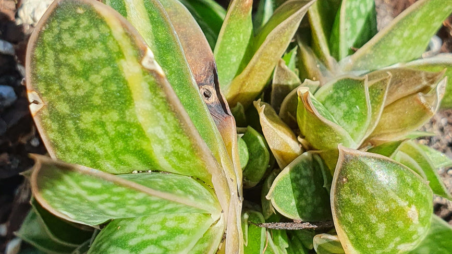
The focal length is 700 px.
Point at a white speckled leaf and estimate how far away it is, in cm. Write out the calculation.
Position in the image: (115, 192)
Opposite edges: (32, 188), (216, 201)
Size in pixels = sqrt((216 - 32)^2 + (201 - 188)^2) = 184 px
Physical size ≈ 2.9 cm
Depth = focal length * physical size / size in pixels = 700 * 2.9 / 184 = 11.0 cm
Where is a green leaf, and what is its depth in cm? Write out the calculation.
Position in the image: (108, 95)
Opposite edges: (39, 22), (207, 181)
Size in pixels = sqrt((207 - 39)^2 + (181 - 22)^2) = 231 px
Physical size ≈ 3.8 cm
Depth = focal length * physical size / size in pixels = 700 * 3.8 / 231 = 11.5 cm
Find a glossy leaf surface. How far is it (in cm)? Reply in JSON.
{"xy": [378, 209], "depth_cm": 12.5}
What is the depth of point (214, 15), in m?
0.162
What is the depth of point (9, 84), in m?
0.179
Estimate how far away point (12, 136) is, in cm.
17.8
